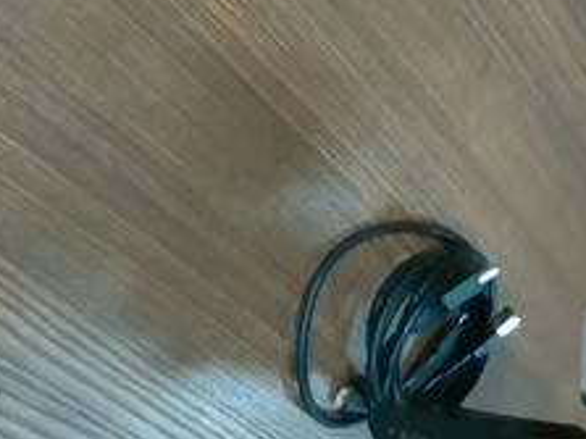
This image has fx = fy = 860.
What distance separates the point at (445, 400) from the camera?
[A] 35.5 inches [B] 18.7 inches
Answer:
[B]
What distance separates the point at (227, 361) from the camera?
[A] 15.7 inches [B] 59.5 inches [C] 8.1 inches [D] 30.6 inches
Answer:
[A]
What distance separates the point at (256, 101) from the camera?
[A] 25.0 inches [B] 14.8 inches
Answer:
[B]
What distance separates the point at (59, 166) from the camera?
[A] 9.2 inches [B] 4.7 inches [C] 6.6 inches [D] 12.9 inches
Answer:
[D]
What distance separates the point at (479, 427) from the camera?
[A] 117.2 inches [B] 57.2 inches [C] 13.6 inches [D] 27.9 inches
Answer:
[C]
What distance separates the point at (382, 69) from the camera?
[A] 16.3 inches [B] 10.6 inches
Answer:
[A]
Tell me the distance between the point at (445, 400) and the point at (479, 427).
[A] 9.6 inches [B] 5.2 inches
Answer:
[B]
